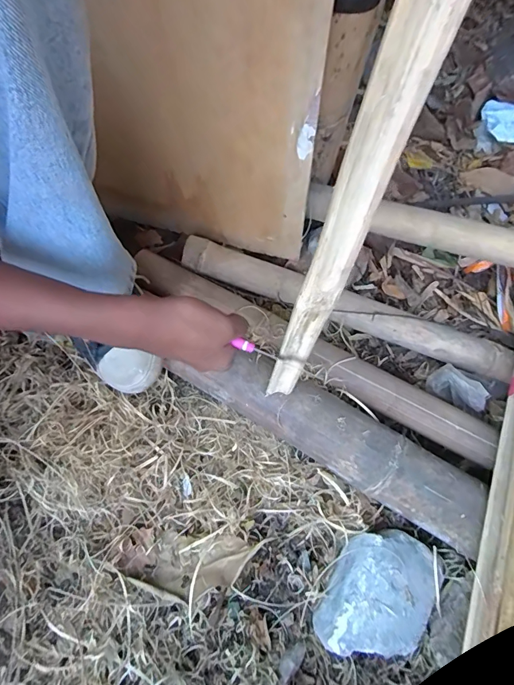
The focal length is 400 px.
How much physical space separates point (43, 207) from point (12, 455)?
13.03 inches

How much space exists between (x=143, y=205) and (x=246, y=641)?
0.57m

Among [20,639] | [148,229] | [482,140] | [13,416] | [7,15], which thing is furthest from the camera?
[482,140]

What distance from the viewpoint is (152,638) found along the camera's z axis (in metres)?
0.44

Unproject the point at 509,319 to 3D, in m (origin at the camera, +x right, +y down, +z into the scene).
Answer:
(0.378, -0.034, 0.604)

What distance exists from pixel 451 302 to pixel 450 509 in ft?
1.02

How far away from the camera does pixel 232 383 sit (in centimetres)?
49.1

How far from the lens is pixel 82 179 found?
10.60 inches

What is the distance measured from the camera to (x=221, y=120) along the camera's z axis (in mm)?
455

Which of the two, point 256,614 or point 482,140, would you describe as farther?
point 482,140

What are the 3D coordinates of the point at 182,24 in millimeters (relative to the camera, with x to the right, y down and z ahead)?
(-72, -307, 389)

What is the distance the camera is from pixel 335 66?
41.0cm

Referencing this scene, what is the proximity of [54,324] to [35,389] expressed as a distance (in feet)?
0.79

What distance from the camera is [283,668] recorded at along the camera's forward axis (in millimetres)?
434

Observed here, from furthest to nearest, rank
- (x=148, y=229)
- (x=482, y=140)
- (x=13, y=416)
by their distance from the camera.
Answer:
(x=482, y=140)
(x=148, y=229)
(x=13, y=416)

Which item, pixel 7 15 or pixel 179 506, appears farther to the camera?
pixel 179 506

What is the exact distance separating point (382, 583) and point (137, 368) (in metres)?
0.36

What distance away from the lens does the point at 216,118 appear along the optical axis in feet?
1.49

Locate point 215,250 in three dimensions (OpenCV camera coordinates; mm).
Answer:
(-59, -129, 570)

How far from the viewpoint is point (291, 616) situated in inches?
17.86

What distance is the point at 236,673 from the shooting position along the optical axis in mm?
415

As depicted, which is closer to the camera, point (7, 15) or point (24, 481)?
point (7, 15)

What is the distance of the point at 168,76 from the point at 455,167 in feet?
1.87
